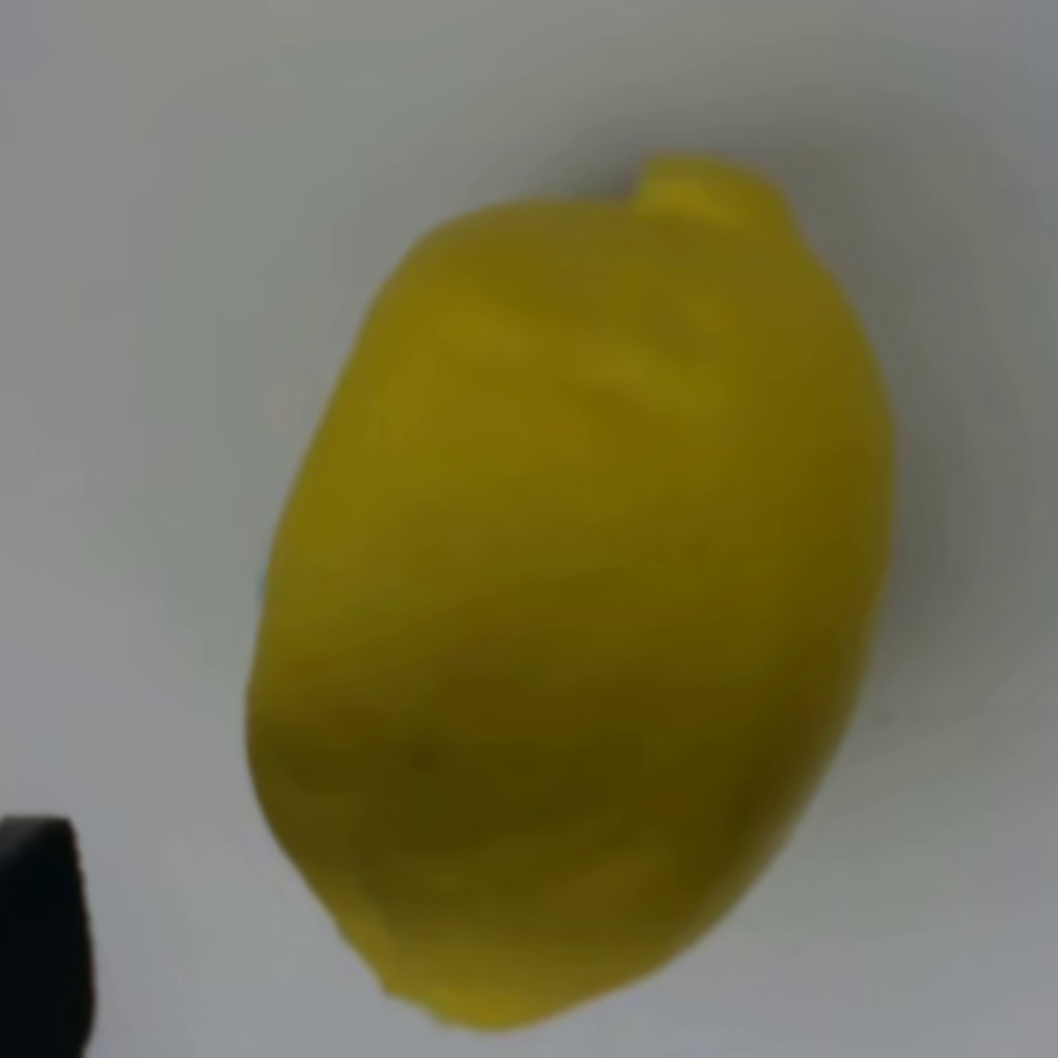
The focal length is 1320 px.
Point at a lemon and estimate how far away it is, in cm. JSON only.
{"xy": [565, 596], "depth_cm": 11.5}
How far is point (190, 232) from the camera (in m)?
0.169
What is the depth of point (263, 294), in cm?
16.9
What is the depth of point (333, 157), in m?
0.166
